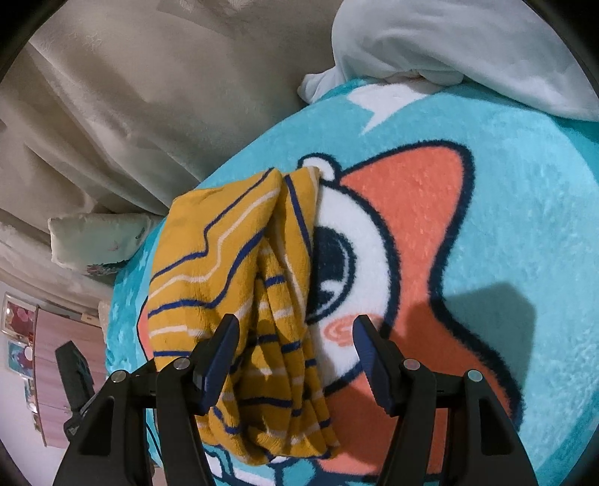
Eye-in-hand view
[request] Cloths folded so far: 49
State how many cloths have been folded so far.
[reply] So far, 49 cloths have been folded.
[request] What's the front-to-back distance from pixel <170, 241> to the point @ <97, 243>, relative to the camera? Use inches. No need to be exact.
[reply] 7 inches.
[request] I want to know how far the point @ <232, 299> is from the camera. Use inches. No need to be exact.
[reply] 5 inches.
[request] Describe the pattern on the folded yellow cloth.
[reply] Wavy navy and white stripes
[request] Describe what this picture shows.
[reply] A black gripper is over a folded, striped yellow cloth lying on a blue blanket with a large orange and white cartoon animal, with a beige curtain behind it.
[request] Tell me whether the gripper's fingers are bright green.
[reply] No, they're black.
